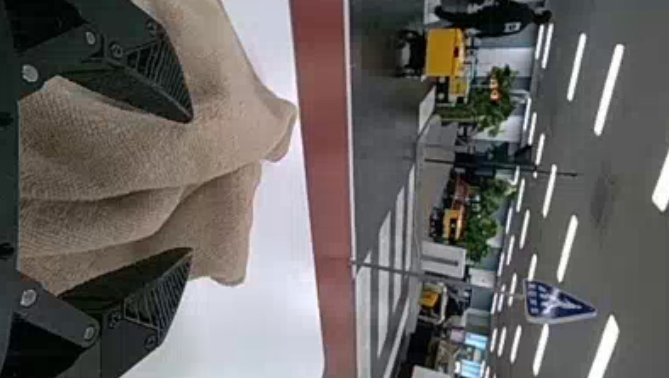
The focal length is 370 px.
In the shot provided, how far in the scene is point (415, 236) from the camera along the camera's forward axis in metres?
7.58

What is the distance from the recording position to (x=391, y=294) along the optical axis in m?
5.98

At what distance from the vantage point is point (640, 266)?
3718 millimetres

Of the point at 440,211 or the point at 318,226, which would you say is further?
the point at 440,211

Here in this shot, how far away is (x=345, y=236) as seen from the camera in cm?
340.4

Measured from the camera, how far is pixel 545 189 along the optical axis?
28.653 ft

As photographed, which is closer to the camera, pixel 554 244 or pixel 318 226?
pixel 318 226

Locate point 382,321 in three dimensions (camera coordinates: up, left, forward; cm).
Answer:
(-198.7, -72.2, 554.7)

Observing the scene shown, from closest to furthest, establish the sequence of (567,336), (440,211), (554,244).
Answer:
(567,336) → (554,244) → (440,211)

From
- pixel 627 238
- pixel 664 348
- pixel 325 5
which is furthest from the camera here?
pixel 627 238

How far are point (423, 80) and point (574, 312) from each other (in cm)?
488.2

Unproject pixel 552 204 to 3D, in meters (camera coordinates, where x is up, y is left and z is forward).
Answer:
(-0.321, -4.608, 7.836)

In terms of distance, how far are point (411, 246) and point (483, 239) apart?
13.028 ft

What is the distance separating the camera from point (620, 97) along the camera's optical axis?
189.44 inches

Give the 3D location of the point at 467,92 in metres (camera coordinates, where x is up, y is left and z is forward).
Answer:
(2.199, -3.015, 8.358)

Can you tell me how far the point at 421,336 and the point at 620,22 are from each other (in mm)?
7217

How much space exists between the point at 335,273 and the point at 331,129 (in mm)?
1299

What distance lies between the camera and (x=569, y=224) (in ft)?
21.07

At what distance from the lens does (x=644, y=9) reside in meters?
4.43

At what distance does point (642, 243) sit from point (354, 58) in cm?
341.6

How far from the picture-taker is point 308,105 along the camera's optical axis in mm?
2365

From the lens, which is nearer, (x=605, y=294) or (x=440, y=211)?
(x=605, y=294)

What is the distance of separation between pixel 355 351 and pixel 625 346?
2.79 metres
